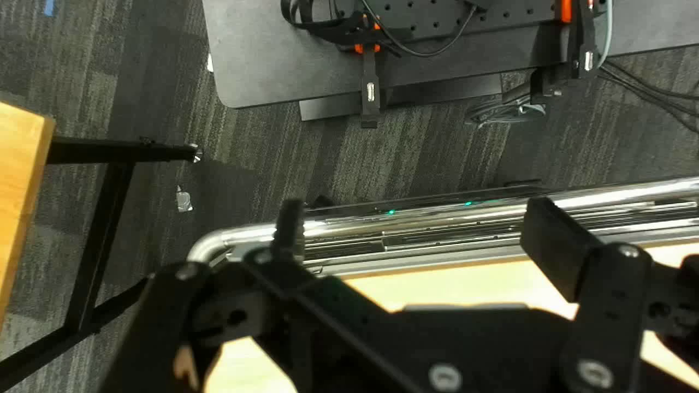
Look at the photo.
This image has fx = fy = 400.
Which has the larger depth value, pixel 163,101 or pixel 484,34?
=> Pixel 163,101.
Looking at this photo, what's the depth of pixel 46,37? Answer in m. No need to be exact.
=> 1.3 m.
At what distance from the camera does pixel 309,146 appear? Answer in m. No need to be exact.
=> 1.3 m.
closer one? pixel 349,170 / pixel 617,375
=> Pixel 617,375.
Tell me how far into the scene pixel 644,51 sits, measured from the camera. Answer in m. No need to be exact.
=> 0.4 m.
